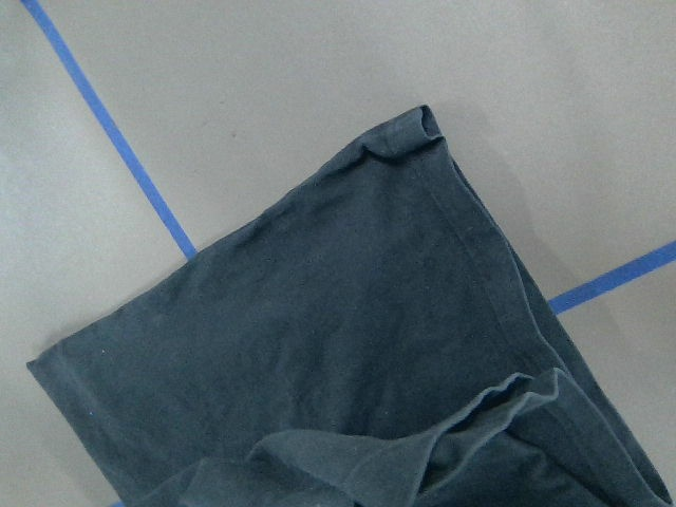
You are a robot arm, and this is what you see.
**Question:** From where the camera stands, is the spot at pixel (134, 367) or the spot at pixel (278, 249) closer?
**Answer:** The spot at pixel (278, 249).

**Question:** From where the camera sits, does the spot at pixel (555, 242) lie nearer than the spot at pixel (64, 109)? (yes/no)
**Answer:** Yes.

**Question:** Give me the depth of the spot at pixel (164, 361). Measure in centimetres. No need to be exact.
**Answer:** 35 centimetres.

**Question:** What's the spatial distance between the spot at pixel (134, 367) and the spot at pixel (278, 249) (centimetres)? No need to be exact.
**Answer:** 15 centimetres.

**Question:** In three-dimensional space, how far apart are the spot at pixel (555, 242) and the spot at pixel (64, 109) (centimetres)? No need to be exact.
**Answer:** 33 centimetres.

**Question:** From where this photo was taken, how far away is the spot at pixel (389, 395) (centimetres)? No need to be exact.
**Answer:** 31 centimetres.

